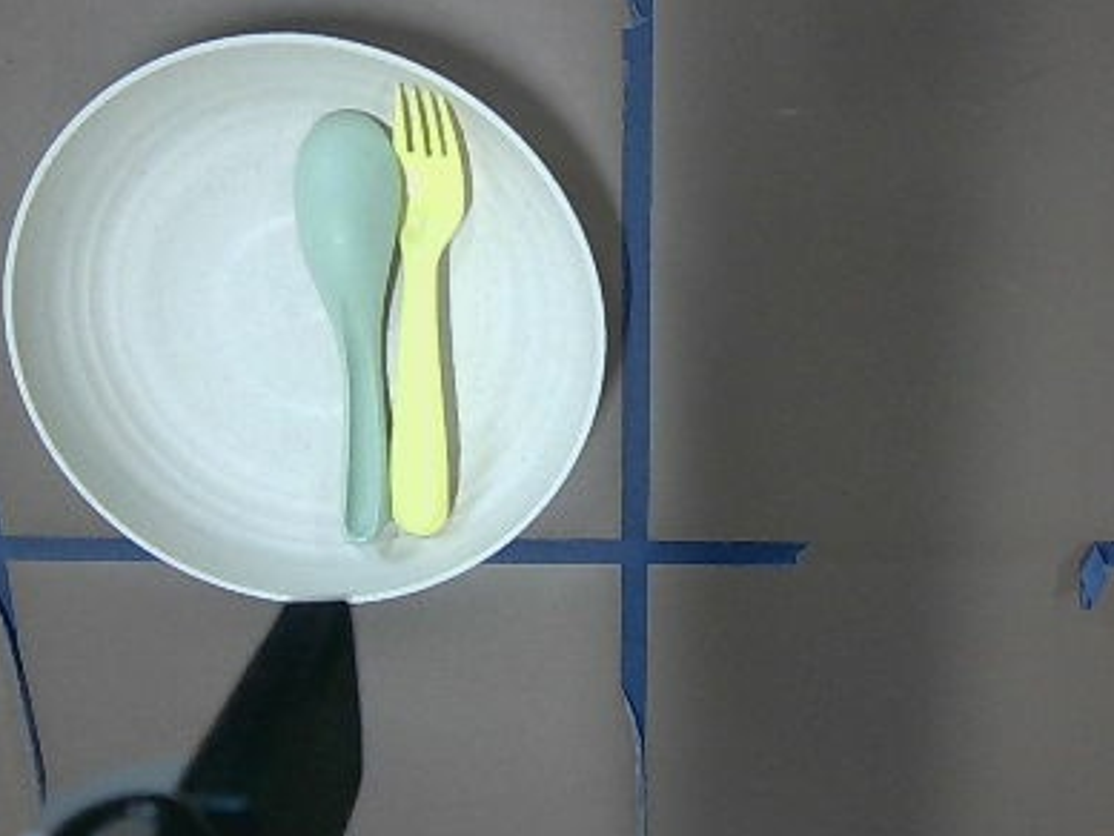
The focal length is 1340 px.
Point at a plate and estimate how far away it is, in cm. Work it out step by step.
Location: (181, 344)
Edges: (4, 319), (605, 319)
Size in the image = 605 - 4 = 601 px
Actual size ~ 20.0 cm
Depth = focal length * actual size / size in the image = 1340 * 20.0 / 601 = 44.6 cm
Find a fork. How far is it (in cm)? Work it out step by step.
Location: (425, 344)
Edges: (426, 536), (431, 93)
Size in the image = sqrt((431 - 426)**2 + (536 - 93)**2) = 443 px
Actual size ~ 15.6 cm
Depth = focal length * actual size / size in the image = 1340 * 15.6 / 443 = 47.2 cm
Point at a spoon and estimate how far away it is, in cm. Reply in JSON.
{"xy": [350, 284], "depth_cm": 45.1}
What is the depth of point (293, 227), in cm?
46.3
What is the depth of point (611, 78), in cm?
44.7
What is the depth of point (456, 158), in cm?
44.1
